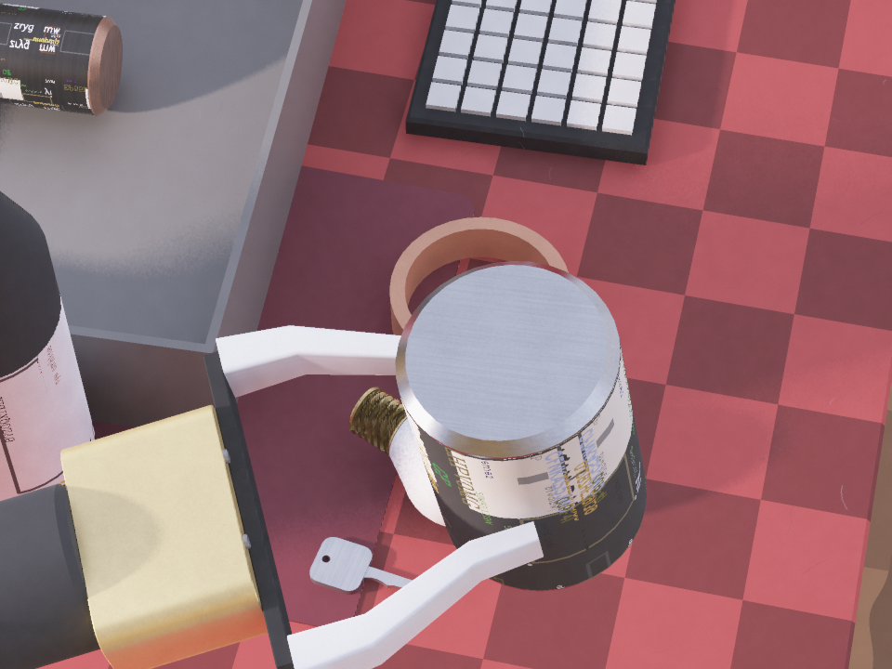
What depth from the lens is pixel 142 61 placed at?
52.98 inches

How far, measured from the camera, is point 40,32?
1289 mm

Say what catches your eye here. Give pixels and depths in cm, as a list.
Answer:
- key (348, 568): 115.9 cm

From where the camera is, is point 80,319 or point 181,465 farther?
point 80,319

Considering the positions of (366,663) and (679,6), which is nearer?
(366,663)

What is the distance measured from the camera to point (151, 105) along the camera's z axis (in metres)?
1.327

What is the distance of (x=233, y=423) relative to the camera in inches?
33.49

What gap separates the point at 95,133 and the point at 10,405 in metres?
0.287

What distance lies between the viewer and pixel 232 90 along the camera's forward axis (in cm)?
133.2

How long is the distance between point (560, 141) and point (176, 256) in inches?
8.35

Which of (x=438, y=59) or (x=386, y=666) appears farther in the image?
(x=438, y=59)

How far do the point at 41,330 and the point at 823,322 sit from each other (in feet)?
1.356

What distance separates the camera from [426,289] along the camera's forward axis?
4.124ft

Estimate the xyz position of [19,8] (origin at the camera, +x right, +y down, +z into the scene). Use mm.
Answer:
(-227, -173, 1302)

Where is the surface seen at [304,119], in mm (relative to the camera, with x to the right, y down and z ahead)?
(-75, -114, 1295)

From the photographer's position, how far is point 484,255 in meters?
1.267

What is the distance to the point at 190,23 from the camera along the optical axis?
1.361 m

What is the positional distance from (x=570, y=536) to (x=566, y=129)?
50.0cm
